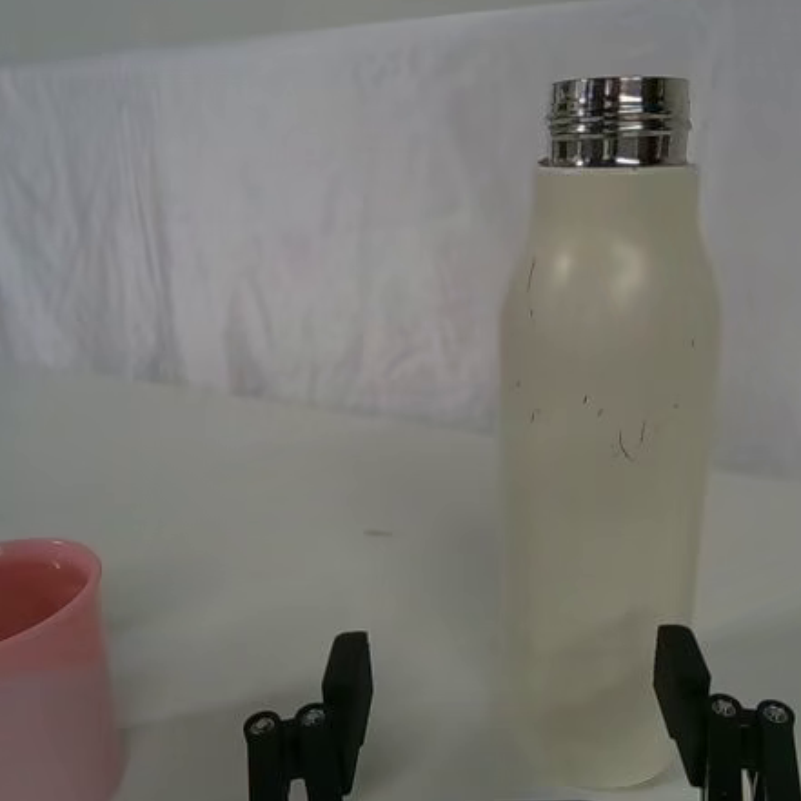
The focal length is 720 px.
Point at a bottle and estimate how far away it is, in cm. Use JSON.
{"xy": [611, 307], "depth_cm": 19.2}
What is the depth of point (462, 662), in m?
0.32
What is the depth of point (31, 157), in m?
0.75
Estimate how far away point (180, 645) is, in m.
0.33
